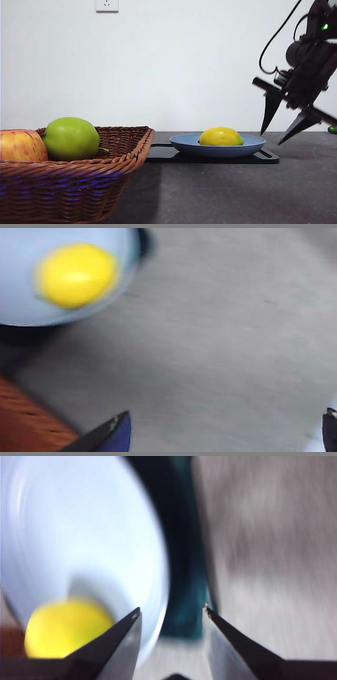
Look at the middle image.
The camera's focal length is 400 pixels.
what is distance of the lemon at (74,276) to the camera
I need it in centimeters.

38.6

Give me the width of the lemon at (74,276), please. I need it in centimeters.

8.2

